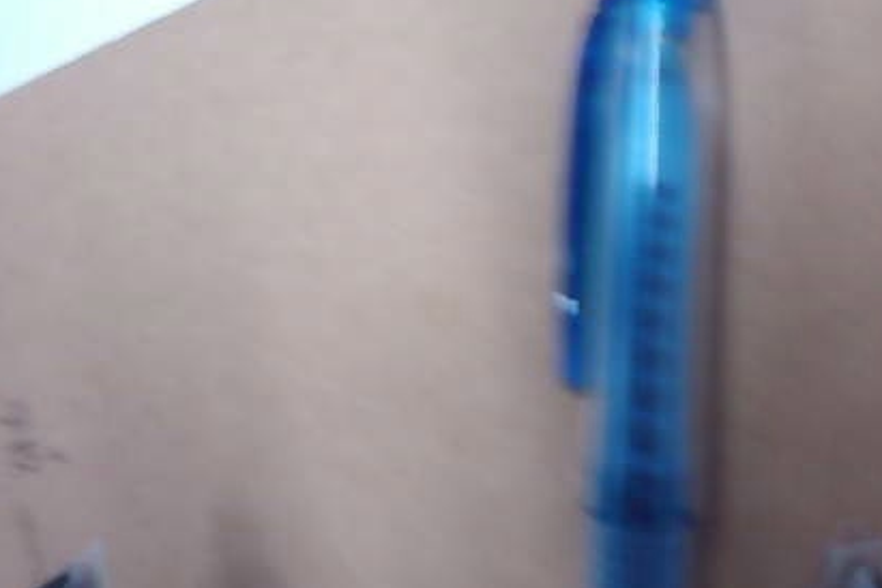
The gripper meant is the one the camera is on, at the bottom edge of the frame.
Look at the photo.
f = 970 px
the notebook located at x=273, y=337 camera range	5.3 inches
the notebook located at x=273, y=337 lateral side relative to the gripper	left
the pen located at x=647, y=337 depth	4.5 inches
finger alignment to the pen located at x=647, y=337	right by 0.8 inches, then up by 0.3 inches
